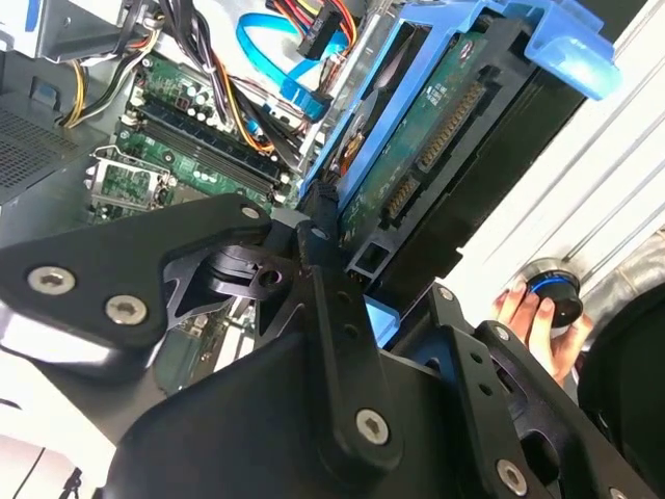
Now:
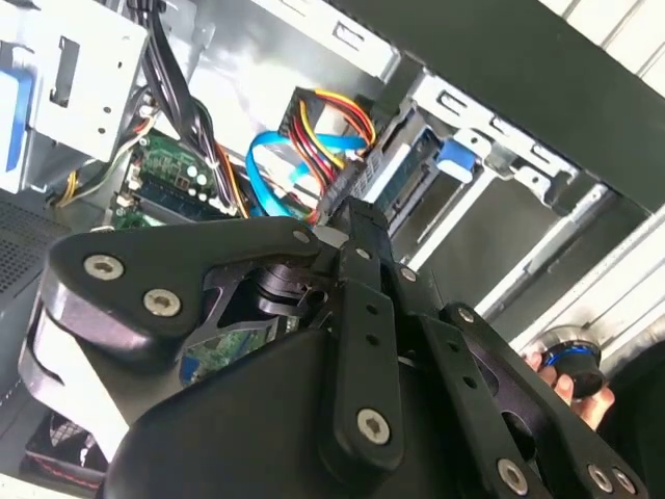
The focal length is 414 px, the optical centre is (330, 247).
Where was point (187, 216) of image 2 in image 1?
[187, 133]
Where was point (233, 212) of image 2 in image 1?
[229, 129]
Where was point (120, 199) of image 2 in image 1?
[124, 118]
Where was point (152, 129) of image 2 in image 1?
[154, 50]
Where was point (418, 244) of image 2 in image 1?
hidden
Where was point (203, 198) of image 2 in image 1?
[201, 117]
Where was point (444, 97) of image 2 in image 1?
out of view
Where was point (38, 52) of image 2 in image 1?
out of view
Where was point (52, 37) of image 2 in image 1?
out of view
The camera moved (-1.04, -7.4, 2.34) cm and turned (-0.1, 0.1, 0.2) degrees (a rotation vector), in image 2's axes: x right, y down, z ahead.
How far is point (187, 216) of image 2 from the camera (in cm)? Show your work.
In image 1: (187, 133)
Lens distortion: small
Corrected for the turn = (187, 133) rotated by (0.1, -0.1, -0.2) degrees = (186, 133)
Disparity in y = 133 - 216 = -83 px
Pixels from centre = 133 - 247 = -114 px
Depth = (focal length * move down - pixels from centre * move ahead) / disparity = (414 * (-7.4) - (-114) * 2.34) / (-83) = (-3063.6 - (-266.76)) / (-83) = -2796.84 / (-83) = 33.7 cm
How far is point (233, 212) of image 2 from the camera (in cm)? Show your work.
In image 1: (229, 129)
Lens distortion: small
Corrected for the turn = (229, 129) rotated by (0.1, -0.1, -0.2) degrees = (228, 129)
Disparity in y = 129 - 212 = -83 px
Pixels from centre = 129 - 247 = -118 px
Depth = (focal length * move down - pixels from centre * move ahead) / disparity = (414 * (-7.4) - (-118) * 2.34) / (-83) = (-3063.6 - (-276.12)) / (-83) = -2787.48 / (-83) = 33.6 cm
